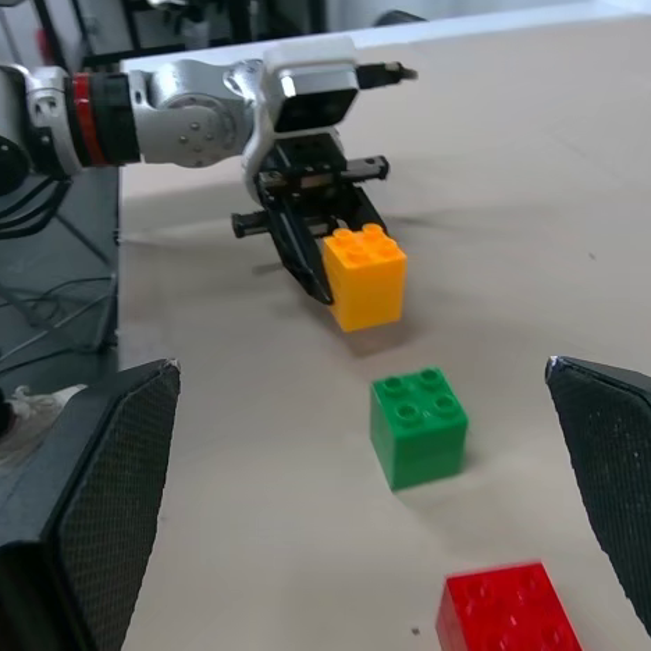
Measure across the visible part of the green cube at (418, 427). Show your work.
True span ≈ 4.2 cm
Edges: (406, 376), (431, 478)
Span in the image = √((431 − 406)² + (478 − 376)²) = 105 px
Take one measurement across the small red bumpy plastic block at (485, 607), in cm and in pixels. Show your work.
True span ≈ 3.4 cm
Edges: (440, 607), (562, 607)
Span in the image = 562 − 440 = 122 px
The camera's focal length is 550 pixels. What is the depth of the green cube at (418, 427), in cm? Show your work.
Distance from the camera = focal length × true span ÷ span in the image = 550 × 4.2 ÷ 105 = 22.0 cm
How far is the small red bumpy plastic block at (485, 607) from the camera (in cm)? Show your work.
Distance from the camera = focal length × true span ÷ span in the image = 550 × 3.4 ÷ 122 = 15.3 cm
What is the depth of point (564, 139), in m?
0.485
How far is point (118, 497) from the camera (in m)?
0.072
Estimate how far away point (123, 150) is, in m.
0.348
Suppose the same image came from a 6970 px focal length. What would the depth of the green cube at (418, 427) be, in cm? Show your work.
Distance from the camera = focal length × true span ÷ span in the image = 6970 × 4.2 ÷ 105 = 278.8 cm
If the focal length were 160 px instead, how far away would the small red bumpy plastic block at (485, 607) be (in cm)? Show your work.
Distance from the camera = focal length × true span ÷ span in the image = 160 × 3.4 ÷ 122 = 4.5 cm
